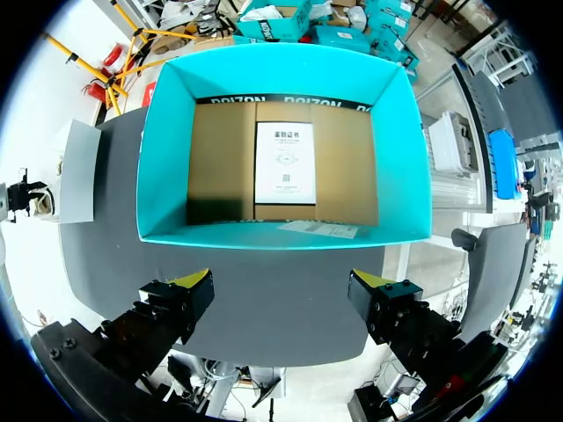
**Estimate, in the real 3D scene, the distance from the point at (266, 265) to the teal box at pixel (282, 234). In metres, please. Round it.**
~0.14 m

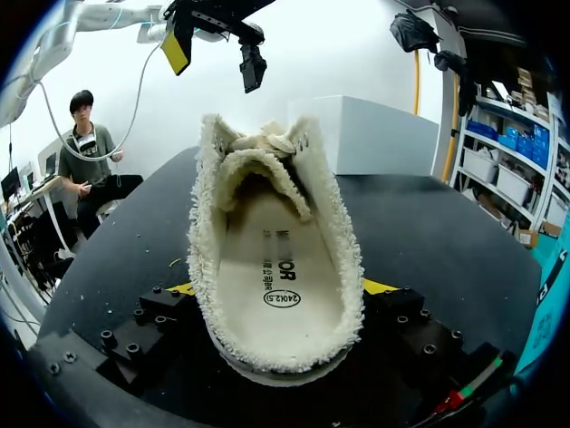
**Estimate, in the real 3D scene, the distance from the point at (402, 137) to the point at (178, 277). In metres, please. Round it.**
~0.42 m

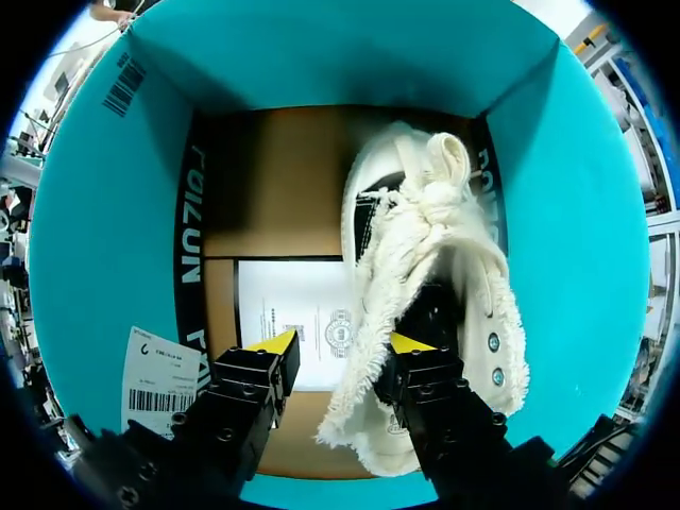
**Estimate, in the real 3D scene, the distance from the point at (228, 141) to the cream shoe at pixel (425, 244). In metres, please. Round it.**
~0.19 m

